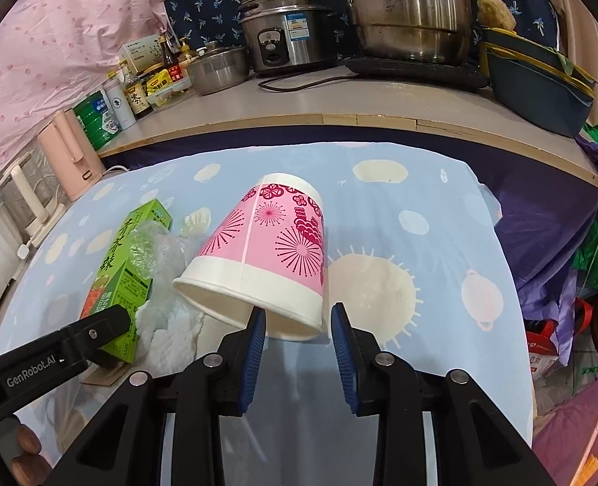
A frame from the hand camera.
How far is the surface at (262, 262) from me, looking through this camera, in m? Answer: It's about 0.112 metres away.
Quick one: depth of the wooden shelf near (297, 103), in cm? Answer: That's 33.6 centimetres.
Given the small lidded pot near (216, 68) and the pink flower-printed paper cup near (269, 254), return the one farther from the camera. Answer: The small lidded pot.
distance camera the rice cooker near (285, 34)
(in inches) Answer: The depth is 17.8 inches.
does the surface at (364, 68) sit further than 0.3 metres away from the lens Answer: Yes.
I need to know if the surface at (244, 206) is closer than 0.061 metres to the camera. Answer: No.
